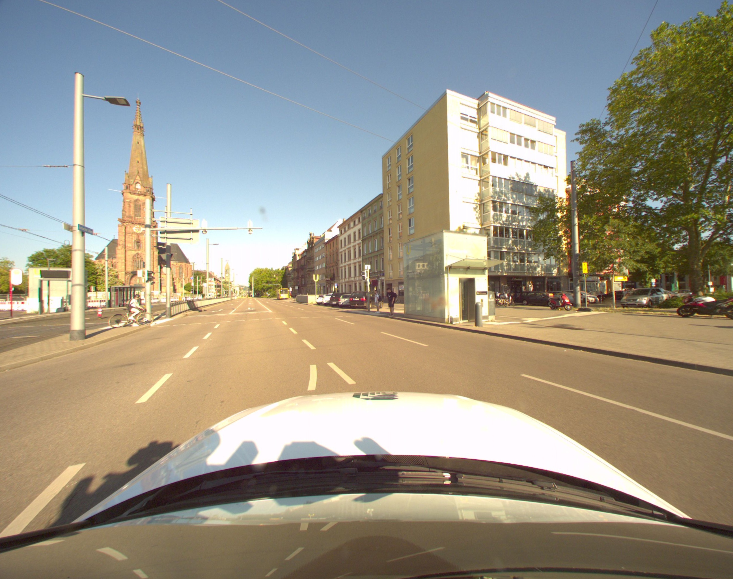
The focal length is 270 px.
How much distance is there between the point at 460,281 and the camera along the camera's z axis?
1355cm

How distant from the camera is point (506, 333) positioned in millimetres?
9263

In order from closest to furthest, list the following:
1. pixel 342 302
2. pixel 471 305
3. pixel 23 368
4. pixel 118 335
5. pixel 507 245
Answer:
pixel 23 368 → pixel 118 335 → pixel 471 305 → pixel 342 302 → pixel 507 245

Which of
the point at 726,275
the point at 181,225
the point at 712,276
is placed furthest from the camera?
the point at 712,276

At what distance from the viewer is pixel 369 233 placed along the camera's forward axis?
49183mm

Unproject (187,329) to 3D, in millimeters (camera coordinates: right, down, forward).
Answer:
(-8072, 1810, 12011)

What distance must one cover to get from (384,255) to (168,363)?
38.1 meters

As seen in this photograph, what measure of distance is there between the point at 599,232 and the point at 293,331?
23256 mm

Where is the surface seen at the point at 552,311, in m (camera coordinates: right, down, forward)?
(11.12, 1.46, 16.87)

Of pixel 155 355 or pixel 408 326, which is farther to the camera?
pixel 408 326

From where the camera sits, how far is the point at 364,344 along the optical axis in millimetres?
7809

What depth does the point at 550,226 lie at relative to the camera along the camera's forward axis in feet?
72.4

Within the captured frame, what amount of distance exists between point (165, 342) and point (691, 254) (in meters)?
33.7

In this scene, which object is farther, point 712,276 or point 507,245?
point 712,276

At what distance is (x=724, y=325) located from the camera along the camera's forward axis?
10303mm

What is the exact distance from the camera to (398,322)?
13524 mm

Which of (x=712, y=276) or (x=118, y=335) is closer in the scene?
(x=118, y=335)

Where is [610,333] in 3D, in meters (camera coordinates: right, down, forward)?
(8.26, 1.54, 9.48)

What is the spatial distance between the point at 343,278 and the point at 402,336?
53.7 m

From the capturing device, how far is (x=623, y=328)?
1058cm

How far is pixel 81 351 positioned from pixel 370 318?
37.2 feet

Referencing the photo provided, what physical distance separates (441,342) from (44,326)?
2244 centimetres

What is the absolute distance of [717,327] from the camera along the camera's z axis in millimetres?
9956
